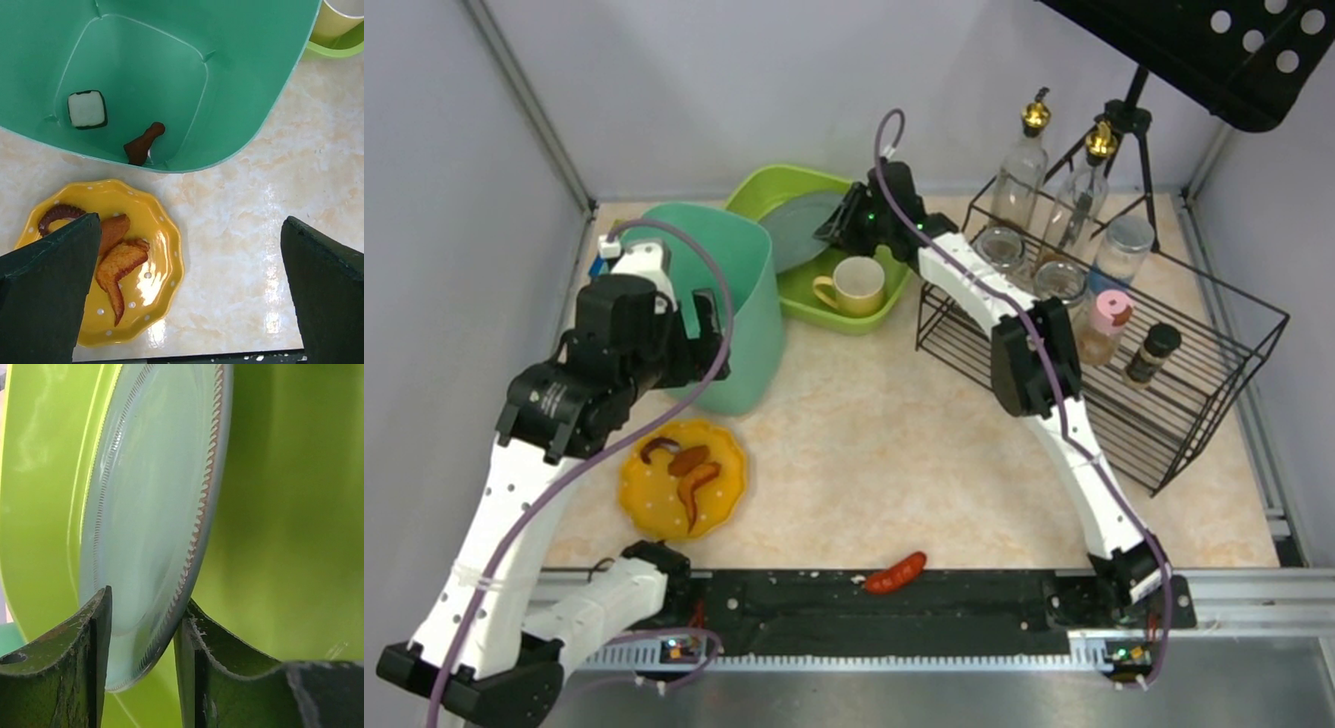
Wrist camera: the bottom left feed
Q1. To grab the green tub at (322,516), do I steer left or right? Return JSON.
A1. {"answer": "right"}

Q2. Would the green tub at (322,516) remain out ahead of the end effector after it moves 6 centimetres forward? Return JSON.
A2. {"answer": false}

